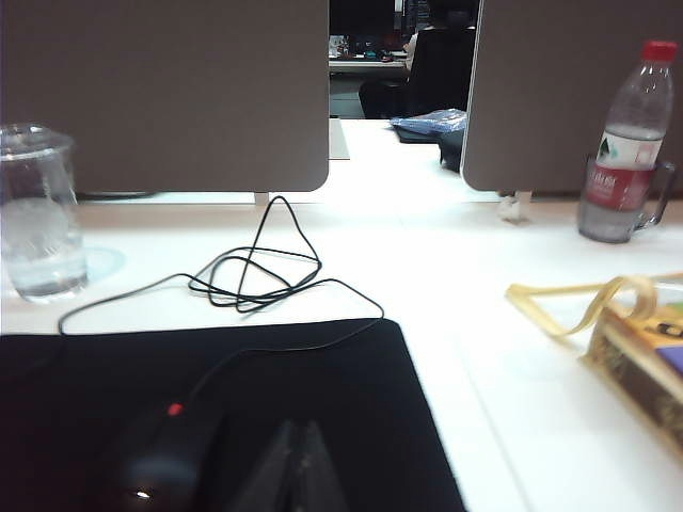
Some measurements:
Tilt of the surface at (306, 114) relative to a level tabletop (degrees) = 87
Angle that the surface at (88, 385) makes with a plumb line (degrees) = 89
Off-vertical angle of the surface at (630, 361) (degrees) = 6
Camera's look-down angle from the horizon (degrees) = 26
